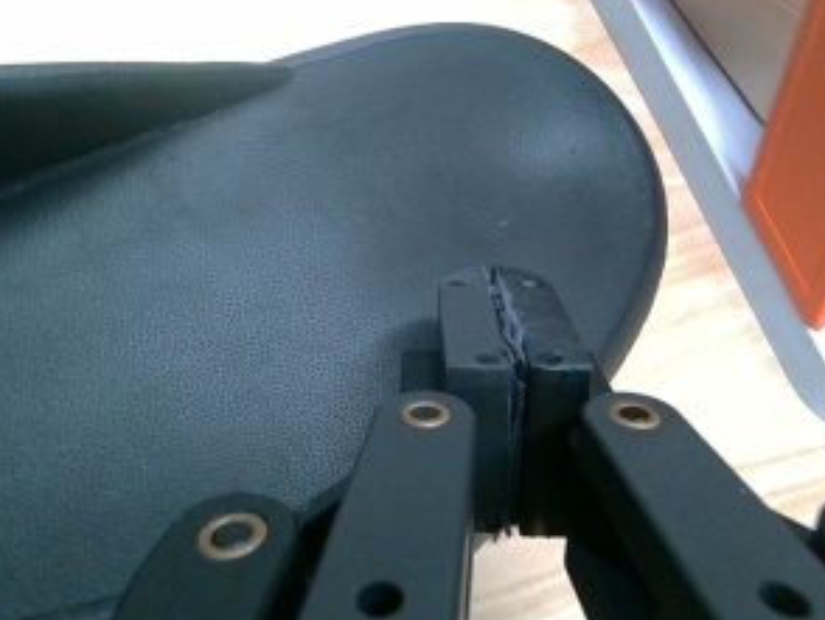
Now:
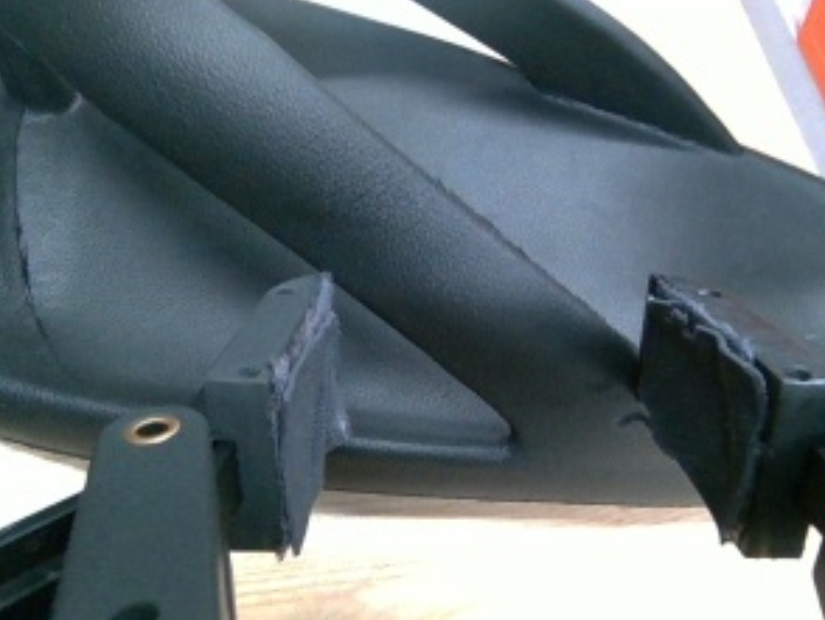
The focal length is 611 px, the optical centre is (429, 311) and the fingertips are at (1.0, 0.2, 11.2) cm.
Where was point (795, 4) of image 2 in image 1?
[734, 139]
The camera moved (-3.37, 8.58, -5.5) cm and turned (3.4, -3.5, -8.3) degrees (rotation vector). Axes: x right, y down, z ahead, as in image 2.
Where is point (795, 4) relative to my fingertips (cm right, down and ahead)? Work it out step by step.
Same point in image 1: (734, 139)
Lens distortion: small
Without the rotation = (734, 139) rotated by (-3.4, 3.5, 8.3) degrees = (798, 221)
Parallax in y = 221 - 4 = 217 px
Pixels from centre = 221 - 311 = -90 px
Depth = (focal length × move down - pixels from centre × move ahead) / parallax = (611 × 8.58 - (-90) × (-5.5)) / 217 = (5242.38 - 495) / 217 = 4747.38 / 217 = 21.9 cm
Right of the camera ≈ 13.3 cm
Down from the camera ≈ -11.2 cm
From the fingertips = (right, down, depth) - fingertips = (13.3, -11.2, 21.9) - (1.0, 0.2, 11.2) = (12.3, -11.4, 10.7) cm
Would the fingertips close on that exact spot? no
